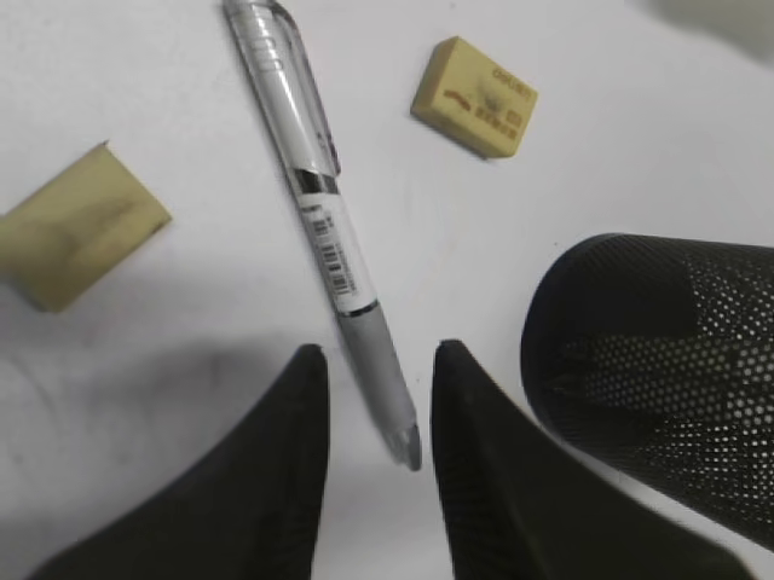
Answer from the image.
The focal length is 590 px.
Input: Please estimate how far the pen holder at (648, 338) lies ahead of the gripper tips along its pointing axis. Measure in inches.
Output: 1.0 inches.
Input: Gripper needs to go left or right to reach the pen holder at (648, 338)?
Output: Right.
